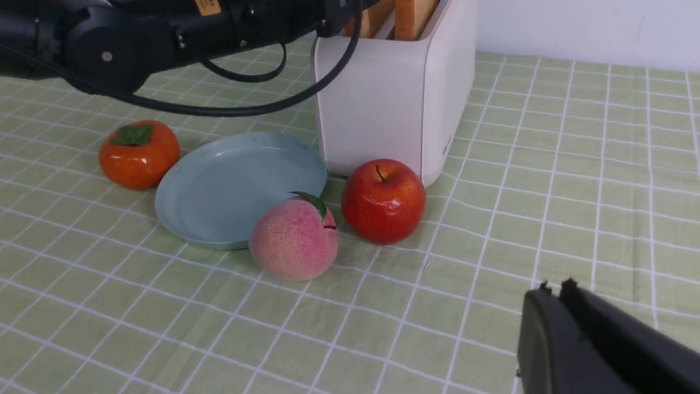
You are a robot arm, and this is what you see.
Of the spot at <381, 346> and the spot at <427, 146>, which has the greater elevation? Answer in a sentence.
It's the spot at <427, 146>.
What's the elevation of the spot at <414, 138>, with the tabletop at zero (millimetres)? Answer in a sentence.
It's 88 millimetres up.
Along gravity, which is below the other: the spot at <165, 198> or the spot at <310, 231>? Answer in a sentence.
It's the spot at <165, 198>.
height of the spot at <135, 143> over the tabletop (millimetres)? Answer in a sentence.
Its height is 62 millimetres.
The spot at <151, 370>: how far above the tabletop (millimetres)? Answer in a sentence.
Its height is 0 millimetres.
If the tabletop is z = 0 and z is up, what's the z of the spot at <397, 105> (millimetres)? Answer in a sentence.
It's 121 millimetres up.
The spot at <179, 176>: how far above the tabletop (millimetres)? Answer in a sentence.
Its height is 21 millimetres.
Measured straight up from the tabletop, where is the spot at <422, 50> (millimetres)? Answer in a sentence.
Its height is 169 millimetres.
